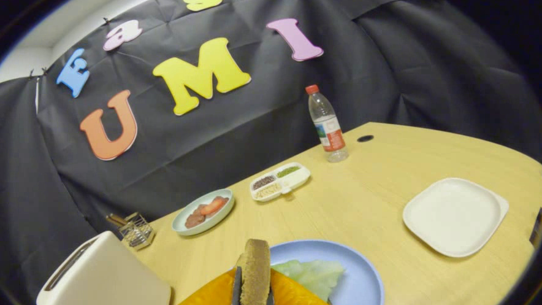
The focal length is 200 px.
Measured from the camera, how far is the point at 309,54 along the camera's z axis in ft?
2.702

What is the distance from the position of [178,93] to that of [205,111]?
0.162m

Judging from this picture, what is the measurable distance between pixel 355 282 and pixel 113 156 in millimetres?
973

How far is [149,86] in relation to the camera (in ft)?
2.359

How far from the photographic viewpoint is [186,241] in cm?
39.9

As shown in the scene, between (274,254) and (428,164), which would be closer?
(274,254)

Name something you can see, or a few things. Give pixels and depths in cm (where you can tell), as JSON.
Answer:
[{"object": "water bottle", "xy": [327, 125]}, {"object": "blue plate", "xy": [362, 288], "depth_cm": 13.1}, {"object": "wooden table", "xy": [383, 202], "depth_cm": 28.1}, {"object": "orange slice", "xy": [294, 303], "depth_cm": 7.4}, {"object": "wire holder", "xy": [136, 231]}, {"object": "white toaster", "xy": [104, 291]}]

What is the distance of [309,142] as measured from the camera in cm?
87.6

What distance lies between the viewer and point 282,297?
8.1 centimetres

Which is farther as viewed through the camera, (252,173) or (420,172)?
(252,173)

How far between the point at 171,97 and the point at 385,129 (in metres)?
0.875

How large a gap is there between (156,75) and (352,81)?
92.0 cm

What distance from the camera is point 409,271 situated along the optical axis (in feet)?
0.430

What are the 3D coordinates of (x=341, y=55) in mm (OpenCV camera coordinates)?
(355, -577, 838)

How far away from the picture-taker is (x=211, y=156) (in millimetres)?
792

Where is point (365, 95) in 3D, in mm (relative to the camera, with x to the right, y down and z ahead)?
(475, -346, 878)

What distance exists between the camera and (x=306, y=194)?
0.423 meters

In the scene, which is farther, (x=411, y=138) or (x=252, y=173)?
(x=252, y=173)
